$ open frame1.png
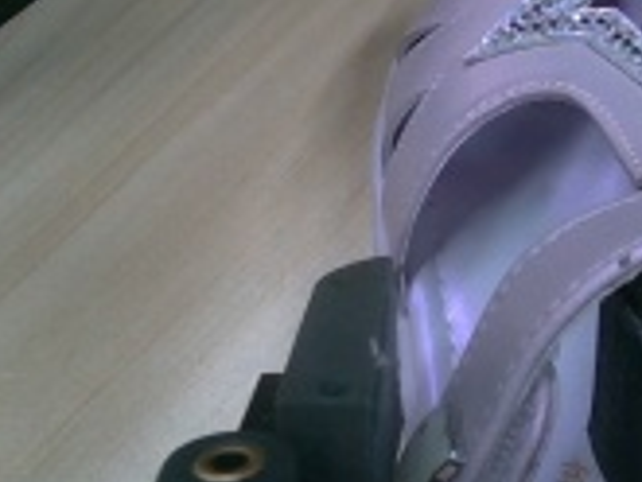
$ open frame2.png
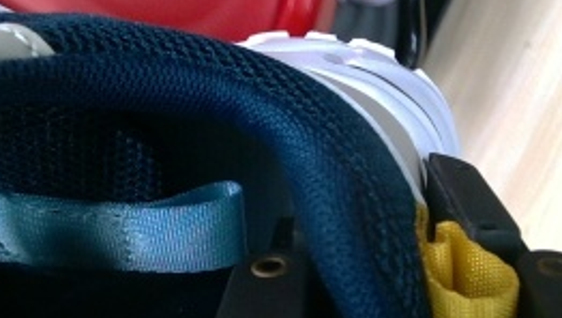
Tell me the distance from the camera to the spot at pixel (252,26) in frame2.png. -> 7.7 inches.
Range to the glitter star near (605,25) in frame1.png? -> 4.8 inches.
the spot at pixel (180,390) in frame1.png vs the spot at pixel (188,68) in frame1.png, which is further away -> The spot at pixel (188,68) in frame1.png.
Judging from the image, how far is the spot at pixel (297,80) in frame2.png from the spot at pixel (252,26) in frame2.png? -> 4.7 inches.
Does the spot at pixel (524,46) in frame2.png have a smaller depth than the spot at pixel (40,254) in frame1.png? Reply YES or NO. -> NO.
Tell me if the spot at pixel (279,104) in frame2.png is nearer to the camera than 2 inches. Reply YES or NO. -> NO.
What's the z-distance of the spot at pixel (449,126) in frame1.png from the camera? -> 4.4 inches.
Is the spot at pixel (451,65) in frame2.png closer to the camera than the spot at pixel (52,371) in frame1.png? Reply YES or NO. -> NO.
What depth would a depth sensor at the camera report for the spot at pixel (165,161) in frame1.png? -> 6.8 inches.
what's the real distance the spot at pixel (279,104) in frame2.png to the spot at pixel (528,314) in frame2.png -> 2.0 inches.
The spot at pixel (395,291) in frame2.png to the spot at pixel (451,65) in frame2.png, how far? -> 17.0 inches.
